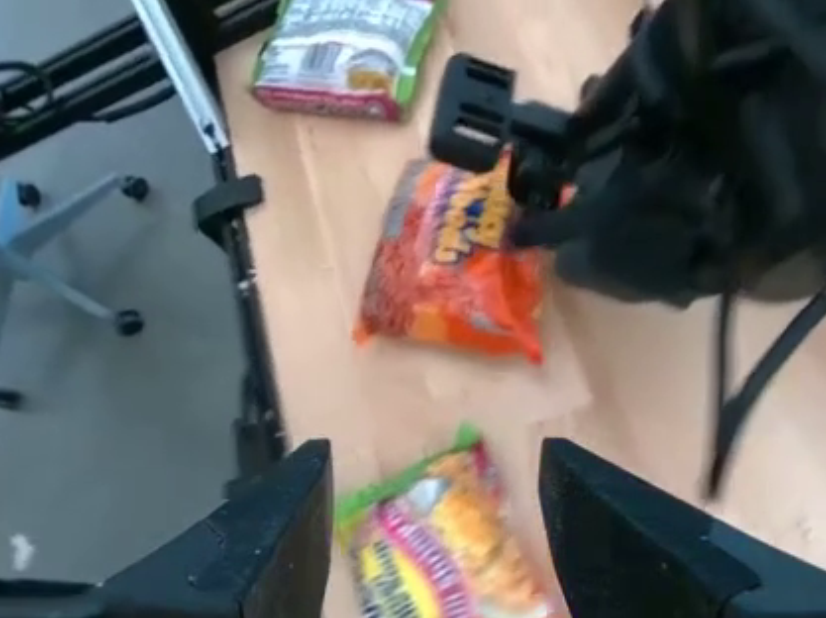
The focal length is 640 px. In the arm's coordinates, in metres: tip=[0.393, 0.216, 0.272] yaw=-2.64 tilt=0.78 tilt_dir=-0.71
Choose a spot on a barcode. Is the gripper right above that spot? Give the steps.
Barcode: pixel (319, 60)
Going straight down, the gripper lands at: (570, 552)
Error right in the picture ≈ -0.144 m
Error up in the picture ≈ 0.356 m
Picture right, in the arm's axes = (cos(yaw), sin(yaw)) = (cos(-2.64), sin(-2.64)) = (-0.877, -0.481)
Picture up, in the arm's axes = (-sin(yaw), cos(yaw)) = (0.481, -0.877)
Move = error right · picture right + error up · picture up = -0.144 · (-0.877, -0.481) + 0.356 · (0.481, -0.877) = (0.298, -0.243) m
New position = tip + move = (0.393, 0.216) + (0.298, -0.243) = (0.691, -0.027) m
Length of the move = √(0.298² + (-0.243)²) = 0.385 m
Lined up (within 0.02 m)? 0.385 ≥ 0.02, so no
